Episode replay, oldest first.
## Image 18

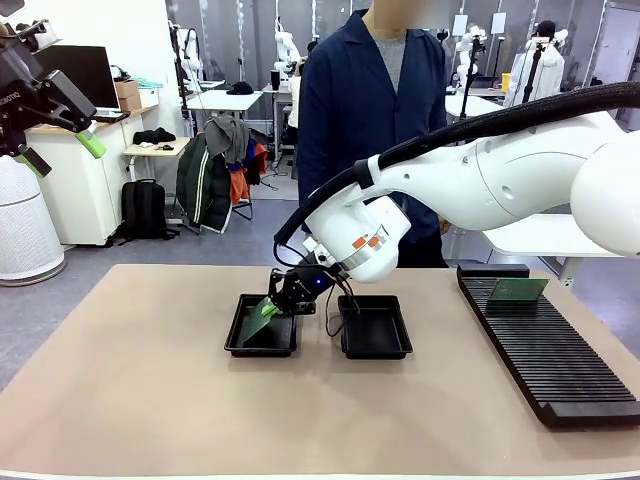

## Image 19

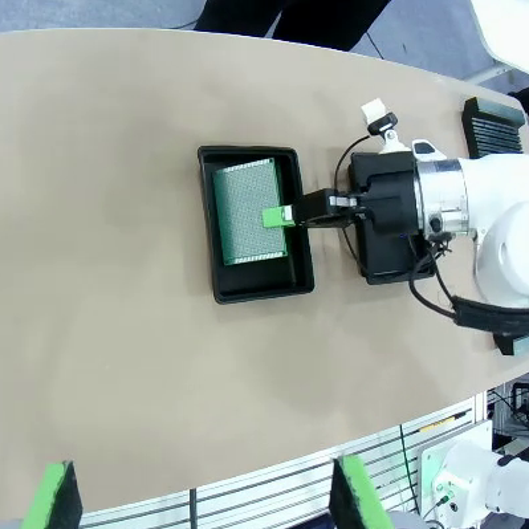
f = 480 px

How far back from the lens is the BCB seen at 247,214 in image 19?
approx. 0.564 meters

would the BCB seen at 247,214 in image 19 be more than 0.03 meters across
yes

